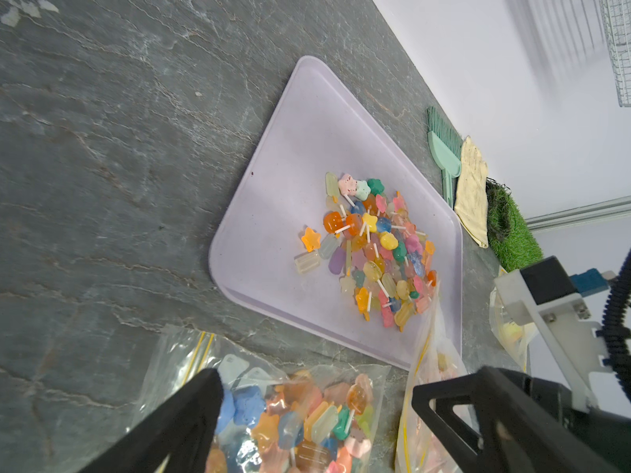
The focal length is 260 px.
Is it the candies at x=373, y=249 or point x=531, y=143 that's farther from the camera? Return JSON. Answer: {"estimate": "point x=531, y=143"}
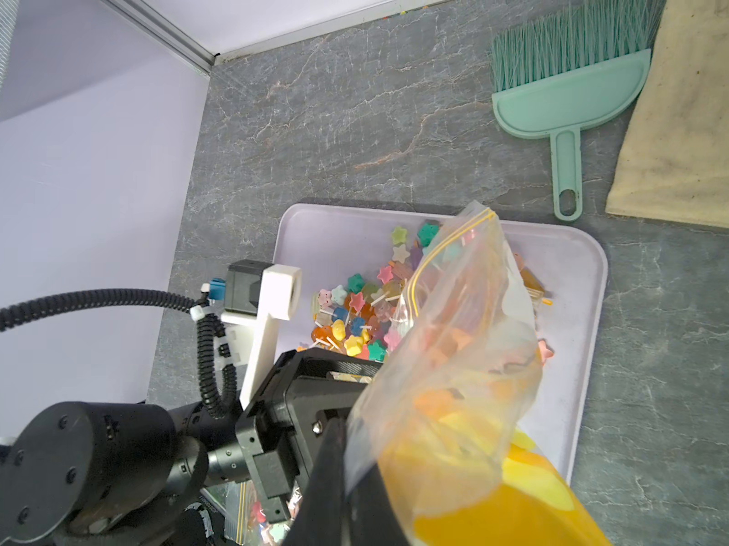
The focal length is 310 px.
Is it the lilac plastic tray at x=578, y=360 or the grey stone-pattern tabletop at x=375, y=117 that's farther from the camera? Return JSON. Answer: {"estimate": "grey stone-pattern tabletop"}
